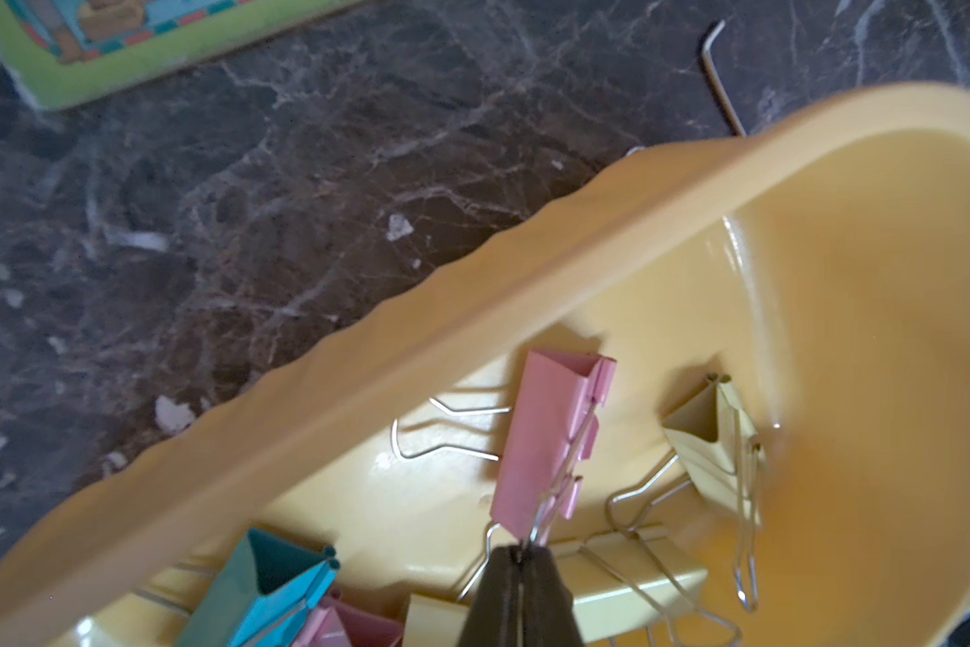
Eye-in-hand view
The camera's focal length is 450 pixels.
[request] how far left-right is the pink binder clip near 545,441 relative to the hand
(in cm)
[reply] 0.7 centimeters right
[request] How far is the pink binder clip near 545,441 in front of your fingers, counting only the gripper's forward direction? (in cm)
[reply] 2.9 centimeters
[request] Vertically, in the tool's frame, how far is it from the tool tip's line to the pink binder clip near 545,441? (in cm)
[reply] 0.6 centimeters up
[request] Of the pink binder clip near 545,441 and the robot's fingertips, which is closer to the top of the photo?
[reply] the pink binder clip near 545,441
